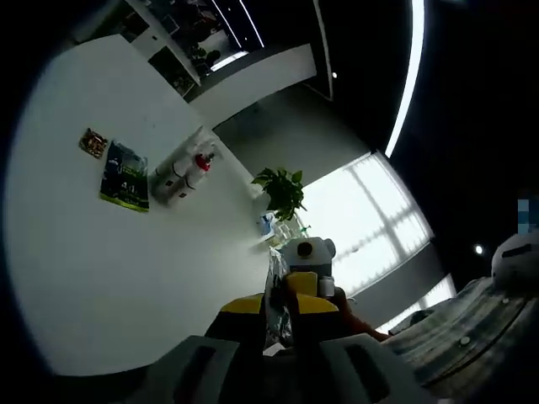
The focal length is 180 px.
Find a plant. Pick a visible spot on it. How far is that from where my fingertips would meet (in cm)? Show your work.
Where the fingertips would meet: at (274, 281), depth: about 12.4 cm
Plant: at (283, 185), depth: about 114.0 cm
Forward = object depth - fingertip depth = 114.0 - 12.4 = 101.6 cm
Right of the fingertips: about 4.0 cm
Down from the fingertips: about -22.7 cm
Total distance = sqrt(forward^2 + right^2 + down^2) = sqrt(101.6^2 + 4.0^2 + (-22.7)^2) = 104.2 cm
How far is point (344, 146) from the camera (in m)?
2.666
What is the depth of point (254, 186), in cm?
157.6
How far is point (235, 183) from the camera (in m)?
1.029
